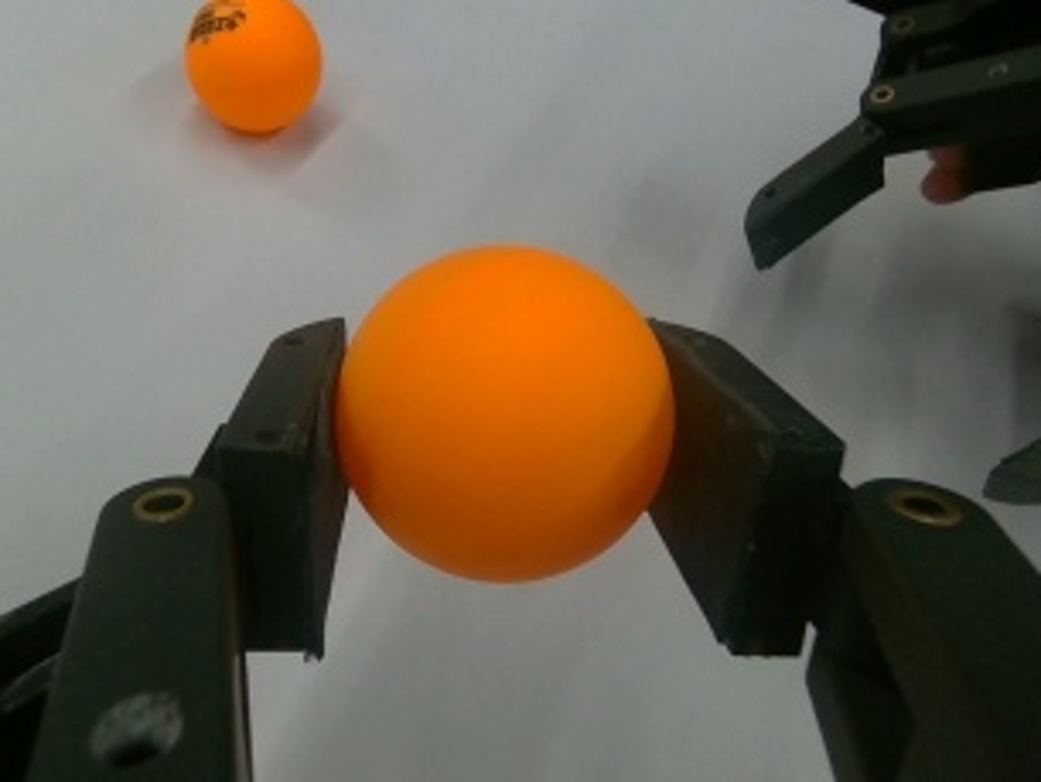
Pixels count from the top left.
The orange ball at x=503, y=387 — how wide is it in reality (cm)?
Just about 4.0 cm.

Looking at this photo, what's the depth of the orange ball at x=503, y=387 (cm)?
Maybe 8.1 cm.

